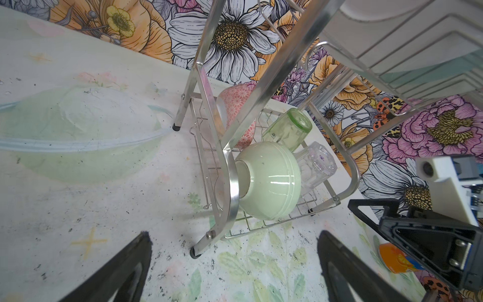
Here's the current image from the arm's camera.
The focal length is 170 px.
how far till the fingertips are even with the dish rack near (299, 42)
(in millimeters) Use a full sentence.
Counting only the direction the gripper points, the dish rack near (299, 42) is ahead of the jaw tips by 65 mm.
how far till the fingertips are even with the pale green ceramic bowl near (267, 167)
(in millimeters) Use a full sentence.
Counting only the direction the gripper points, the pale green ceramic bowl near (267, 167) is ahead of the jaw tips by 127 mm.
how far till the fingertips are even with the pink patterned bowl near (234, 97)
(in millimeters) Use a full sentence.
Counting only the direction the gripper points, the pink patterned bowl near (234, 97) is ahead of the jaw tips by 224 mm.
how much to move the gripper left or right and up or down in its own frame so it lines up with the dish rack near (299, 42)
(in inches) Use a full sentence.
To center the dish rack near (299, 42) on the tool axis, the gripper moves 1.7 in right and 3.7 in up.
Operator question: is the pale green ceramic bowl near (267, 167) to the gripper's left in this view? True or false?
false
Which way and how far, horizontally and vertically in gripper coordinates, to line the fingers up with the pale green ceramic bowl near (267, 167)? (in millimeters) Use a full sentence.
In the end effector's frame, pointing the fingers straight at the pale green ceramic bowl near (267, 167) calls for a shift of 45 mm right and 37 mm down.
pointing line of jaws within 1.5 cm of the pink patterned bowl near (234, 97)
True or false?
false
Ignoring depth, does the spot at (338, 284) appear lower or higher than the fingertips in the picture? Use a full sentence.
The spot at (338, 284) is lower in the picture.
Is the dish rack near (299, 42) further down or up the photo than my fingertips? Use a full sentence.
In the photo, the dish rack near (299, 42) appears further up.
